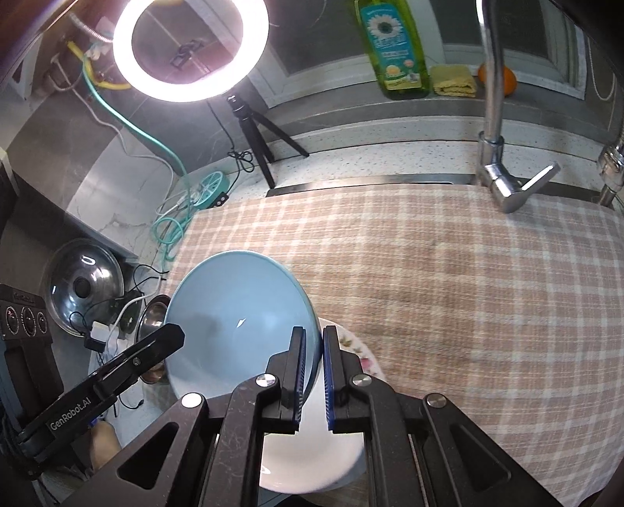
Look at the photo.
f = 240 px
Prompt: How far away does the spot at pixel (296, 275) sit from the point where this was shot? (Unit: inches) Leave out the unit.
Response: 12.5

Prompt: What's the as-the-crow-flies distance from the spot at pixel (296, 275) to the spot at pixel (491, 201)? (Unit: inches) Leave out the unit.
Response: 11.1

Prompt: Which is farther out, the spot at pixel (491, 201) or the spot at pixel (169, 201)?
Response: spot at pixel (169, 201)

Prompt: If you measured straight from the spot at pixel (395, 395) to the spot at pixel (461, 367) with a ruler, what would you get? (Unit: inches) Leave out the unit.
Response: 7.1

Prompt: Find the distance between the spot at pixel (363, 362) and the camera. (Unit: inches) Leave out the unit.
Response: 8.4

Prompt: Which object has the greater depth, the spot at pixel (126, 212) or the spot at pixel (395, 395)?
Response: spot at pixel (126, 212)

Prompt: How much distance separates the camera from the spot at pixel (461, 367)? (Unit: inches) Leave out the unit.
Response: 7.6

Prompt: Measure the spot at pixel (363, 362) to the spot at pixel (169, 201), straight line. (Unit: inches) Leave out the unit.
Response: 28.3

